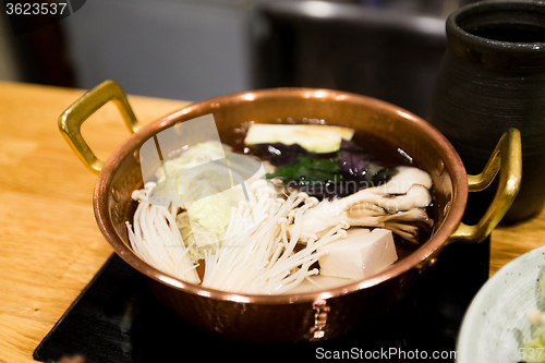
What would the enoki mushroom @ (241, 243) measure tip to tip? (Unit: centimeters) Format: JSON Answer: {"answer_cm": 11.7}
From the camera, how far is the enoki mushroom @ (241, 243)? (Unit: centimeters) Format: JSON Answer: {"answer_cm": 34.4}
